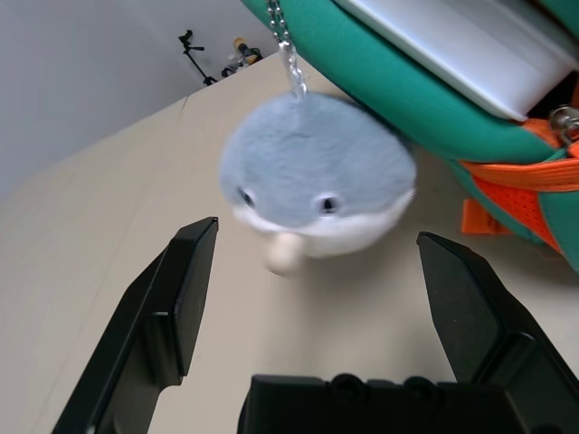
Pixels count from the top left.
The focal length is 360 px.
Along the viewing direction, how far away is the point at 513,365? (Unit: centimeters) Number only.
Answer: 8.0
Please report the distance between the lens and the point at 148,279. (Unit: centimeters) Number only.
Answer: 8.5
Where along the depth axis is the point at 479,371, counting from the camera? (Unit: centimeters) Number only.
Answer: 8.6
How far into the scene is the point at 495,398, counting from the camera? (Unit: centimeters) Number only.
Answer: 6.0
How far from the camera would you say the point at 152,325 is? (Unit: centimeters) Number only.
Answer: 7.5
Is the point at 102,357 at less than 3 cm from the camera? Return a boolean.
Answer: false
